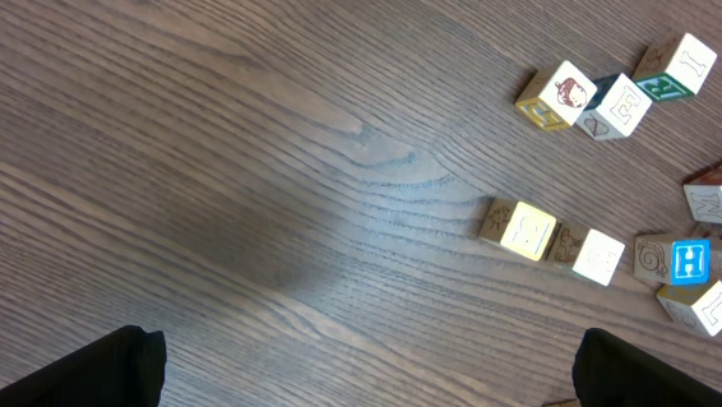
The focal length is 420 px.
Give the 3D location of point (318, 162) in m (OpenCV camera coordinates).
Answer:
(-0.028, -0.026, 0.266)

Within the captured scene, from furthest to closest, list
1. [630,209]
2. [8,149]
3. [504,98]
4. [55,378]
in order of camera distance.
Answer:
[630,209], [504,98], [8,149], [55,378]

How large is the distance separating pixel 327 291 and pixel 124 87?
0.577ft

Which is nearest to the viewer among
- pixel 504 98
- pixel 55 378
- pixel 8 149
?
pixel 55 378

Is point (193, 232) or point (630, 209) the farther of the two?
point (630, 209)

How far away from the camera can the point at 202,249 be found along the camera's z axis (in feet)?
0.841

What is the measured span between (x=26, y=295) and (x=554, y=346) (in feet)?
1.164

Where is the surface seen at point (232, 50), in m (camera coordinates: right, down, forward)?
(-0.079, -0.094, 0.252)

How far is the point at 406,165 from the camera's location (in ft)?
0.912

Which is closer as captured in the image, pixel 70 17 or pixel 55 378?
pixel 55 378

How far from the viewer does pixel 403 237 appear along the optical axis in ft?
0.922

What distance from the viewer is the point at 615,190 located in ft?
1.021

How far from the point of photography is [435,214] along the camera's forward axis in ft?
0.933

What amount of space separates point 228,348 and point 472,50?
0.255 m

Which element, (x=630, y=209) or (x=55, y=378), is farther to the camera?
(x=630, y=209)

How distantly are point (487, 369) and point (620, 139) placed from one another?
196 millimetres

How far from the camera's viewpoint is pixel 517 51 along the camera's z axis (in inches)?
11.34

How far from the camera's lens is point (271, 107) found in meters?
0.259

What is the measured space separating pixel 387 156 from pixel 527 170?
103 millimetres

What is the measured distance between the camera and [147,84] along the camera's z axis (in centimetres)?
24.4

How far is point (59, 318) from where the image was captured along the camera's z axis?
0.243 meters

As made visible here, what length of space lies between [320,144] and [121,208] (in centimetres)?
12.7

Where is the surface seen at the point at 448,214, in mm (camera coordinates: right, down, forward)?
(60, 8, 286)
